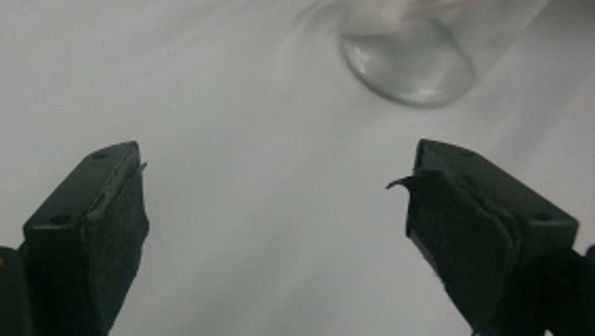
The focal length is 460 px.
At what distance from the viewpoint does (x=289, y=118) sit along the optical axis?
0.227 metres

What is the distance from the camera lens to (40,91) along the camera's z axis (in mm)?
204

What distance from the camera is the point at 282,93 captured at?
0.234 metres

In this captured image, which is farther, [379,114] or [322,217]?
[379,114]

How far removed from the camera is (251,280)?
182 mm

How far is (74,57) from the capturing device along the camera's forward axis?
0.217m

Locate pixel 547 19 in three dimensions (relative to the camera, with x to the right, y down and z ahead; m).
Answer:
(0.157, -0.094, 0.310)

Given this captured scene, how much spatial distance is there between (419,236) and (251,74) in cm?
15.5

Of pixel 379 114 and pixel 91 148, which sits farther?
pixel 379 114

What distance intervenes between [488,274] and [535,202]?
14mm

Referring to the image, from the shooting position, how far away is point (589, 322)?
2.67 inches

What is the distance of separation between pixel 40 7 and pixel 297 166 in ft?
0.523

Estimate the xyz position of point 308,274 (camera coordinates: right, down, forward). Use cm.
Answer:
(0.4, 4.4, 18.9)

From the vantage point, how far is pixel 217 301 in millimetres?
175

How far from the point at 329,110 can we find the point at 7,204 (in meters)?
0.154

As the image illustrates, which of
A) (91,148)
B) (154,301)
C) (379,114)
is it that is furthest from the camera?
(379,114)

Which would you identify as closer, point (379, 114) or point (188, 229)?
point (188, 229)

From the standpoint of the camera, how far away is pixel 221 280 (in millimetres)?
179

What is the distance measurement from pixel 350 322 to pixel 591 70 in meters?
0.222

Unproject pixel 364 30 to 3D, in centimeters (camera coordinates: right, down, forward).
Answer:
(3.3, -6.9, 23.7)

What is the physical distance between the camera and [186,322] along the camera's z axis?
0.168m

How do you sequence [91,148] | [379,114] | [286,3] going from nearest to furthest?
[91,148], [379,114], [286,3]
